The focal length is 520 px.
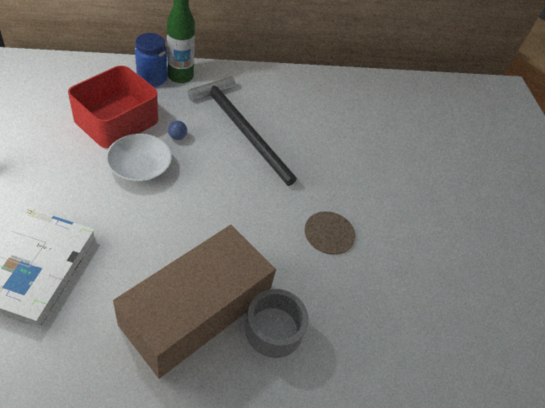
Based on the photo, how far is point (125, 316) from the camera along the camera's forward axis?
0.735 m

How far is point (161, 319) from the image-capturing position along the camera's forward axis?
74.0cm

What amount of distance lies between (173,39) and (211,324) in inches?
25.01

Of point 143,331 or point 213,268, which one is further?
point 213,268

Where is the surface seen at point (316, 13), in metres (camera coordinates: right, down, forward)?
(0.107, -0.467, 1.282)

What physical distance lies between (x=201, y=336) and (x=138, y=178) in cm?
35.8

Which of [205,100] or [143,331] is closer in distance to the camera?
[143,331]

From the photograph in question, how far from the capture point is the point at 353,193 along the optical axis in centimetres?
105.5

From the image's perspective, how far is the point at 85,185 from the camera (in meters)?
0.973

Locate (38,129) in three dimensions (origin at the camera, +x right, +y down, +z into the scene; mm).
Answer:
(-474, -152, 1044)

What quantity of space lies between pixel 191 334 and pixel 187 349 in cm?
4.4

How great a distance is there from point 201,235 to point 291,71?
0.533m

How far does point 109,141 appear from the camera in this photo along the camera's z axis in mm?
1024

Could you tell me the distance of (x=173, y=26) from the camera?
1.081 m

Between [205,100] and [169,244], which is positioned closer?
[169,244]

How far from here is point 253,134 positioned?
1.085 m

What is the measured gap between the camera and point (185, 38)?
1102mm
